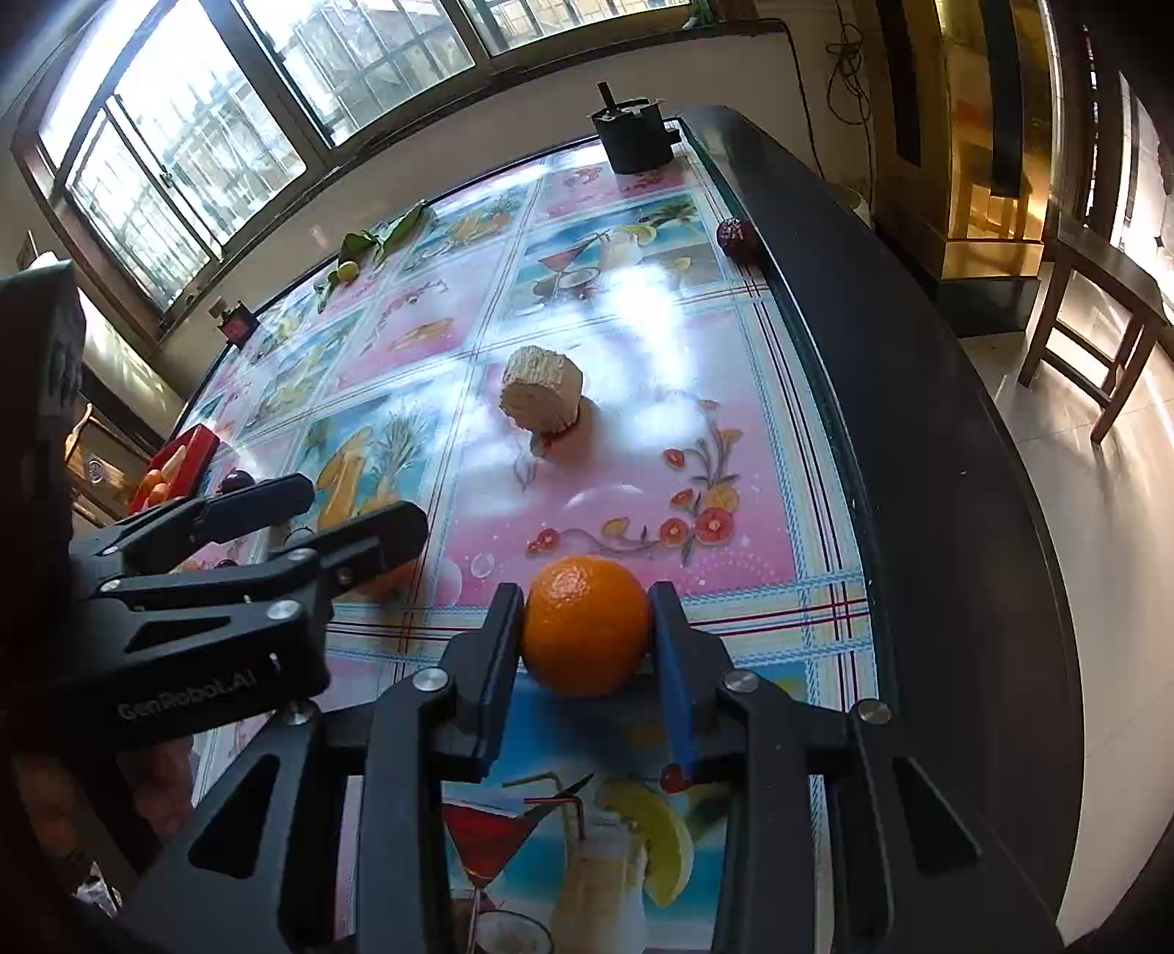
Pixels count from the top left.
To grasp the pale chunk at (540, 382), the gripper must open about 2.9 centimetres.
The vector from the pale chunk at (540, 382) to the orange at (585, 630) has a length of 9.3 centimetres.
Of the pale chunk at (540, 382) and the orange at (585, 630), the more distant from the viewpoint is the pale chunk.
